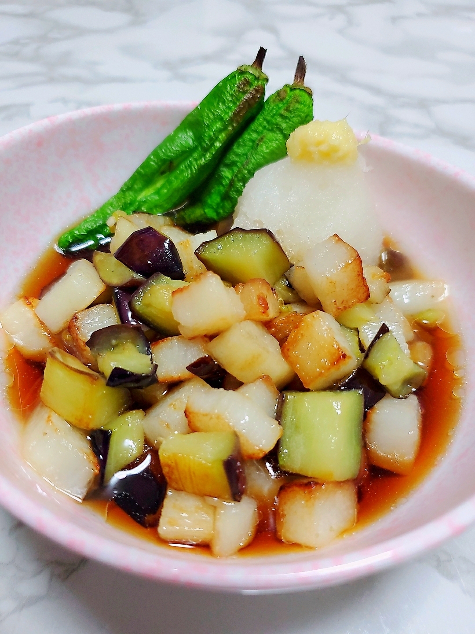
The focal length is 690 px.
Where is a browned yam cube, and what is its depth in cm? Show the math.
Position in the image: (336, 275)
Edge pixels: (323, 241), (348, 307)
Apparent size = √((348 - 323)² + (307 - 241)²) = 71 px
Actual size ≈ 1.7 cm
Depth = focal length · actual size / apparent size = 690 · 1.7 / 71 = 16.5 cm
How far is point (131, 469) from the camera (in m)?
0.16
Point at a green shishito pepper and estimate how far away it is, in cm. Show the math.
Position in the image: (181, 155)
Edge pixels: (73, 250), (264, 75)
Apparent size = √((264 - 73)² + (250 - 75)²) = 259 px
Actual size ≈ 8.1 cm
Depth = focal length · actual size / apparent size = 690 · 8.1 / 259 = 21.6 cm
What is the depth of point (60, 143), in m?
0.21
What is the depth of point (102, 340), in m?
0.16
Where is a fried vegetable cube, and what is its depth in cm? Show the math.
Position in the image: (250, 354)
Edge pixels: (215, 337), (293, 374)
Apparent size = √((293 - 215)² + (374 - 337)²) = 86 px
Actual size ≈ 2.0 cm
Depth = focal length · actual size / apparent size = 690 · 2.0 / 86 = 16.0 cm
